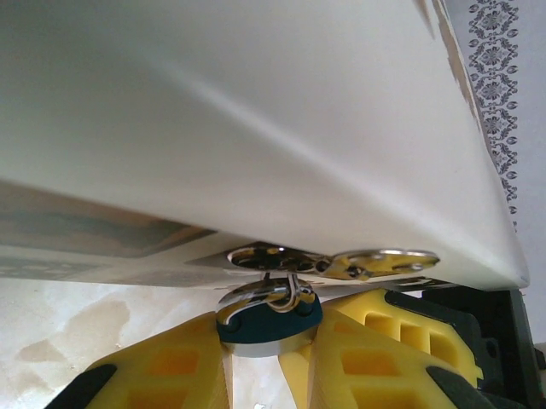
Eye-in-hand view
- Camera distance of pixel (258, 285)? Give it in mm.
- 81 millimetres.
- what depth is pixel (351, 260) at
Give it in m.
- 0.072 metres.
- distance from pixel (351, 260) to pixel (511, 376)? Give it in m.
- 0.098 metres.
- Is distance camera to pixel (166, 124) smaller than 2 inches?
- Yep.
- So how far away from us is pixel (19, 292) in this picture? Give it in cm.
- 11.5 centimetres.
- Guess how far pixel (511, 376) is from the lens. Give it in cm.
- 12.0 centimetres.
